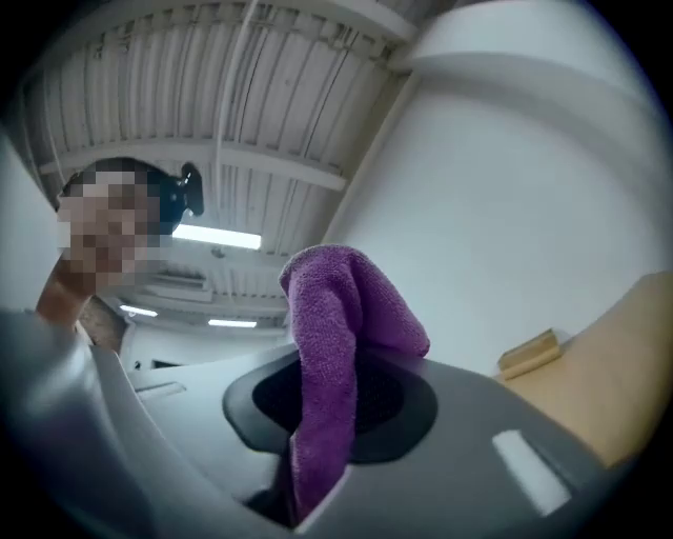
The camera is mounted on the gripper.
Operator: Looking at this photo, is the spot at pixel x=244, y=319 or the spot at pixel x=323, y=174 farther from where the picture was taken?
[A] the spot at pixel x=323, y=174
[B] the spot at pixel x=244, y=319
Robot: B
Operator: In terms of distance to the camera, which is greater: the spot at pixel x=268, y=320 or the spot at pixel x=360, y=164?
[A] the spot at pixel x=360, y=164
[B] the spot at pixel x=268, y=320
Robot: B
Operator: Assess if the spot at pixel x=271, y=183 is at a larger distance from the camera than the spot at pixel x=314, y=399.
[A] No
[B] Yes
Robot: B
Operator: Depth of the spot at pixel x=221, y=336 from the viewer?
[A] 1.8 m
[B] 3.4 m
[C] 0.9 m
Robot: B
Operator: Find the real distance, not the image one, between the spot at pixel x=271, y=183 and the spot at pixel x=323, y=174.
[A] 0.7 m
[B] 0.3 m
Robot: A
